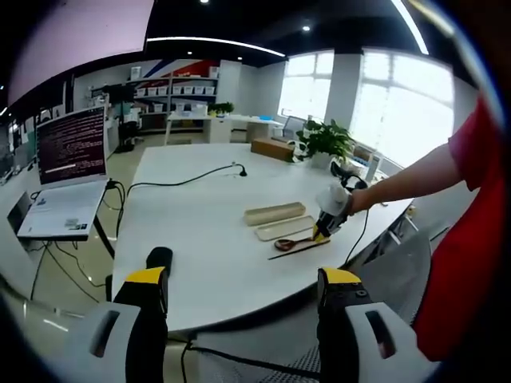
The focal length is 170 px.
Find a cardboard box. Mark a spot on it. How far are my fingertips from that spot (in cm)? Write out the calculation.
Where the fingertips would meet: at (247, 258), depth: about 12.4 cm
Cardboard box: at (265, 147), depth: about 116.5 cm
Ahead = object depth - fingertip depth = 116.5 - 12.4 = 104.1 cm
Right of the fingertips: about 10.6 cm
Down from the fingertips: about -37.5 cm
Straight-line distance = sqrt(ahead^2 + right^2 + down^2) = sqrt(104.1^2 + 10.6^2 + (-37.5)^2) = 111.2 cm
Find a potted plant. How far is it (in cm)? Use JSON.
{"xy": [323, 141], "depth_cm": 107.3}
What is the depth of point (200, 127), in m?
4.889
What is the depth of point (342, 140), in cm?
103.3
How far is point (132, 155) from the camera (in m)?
3.112
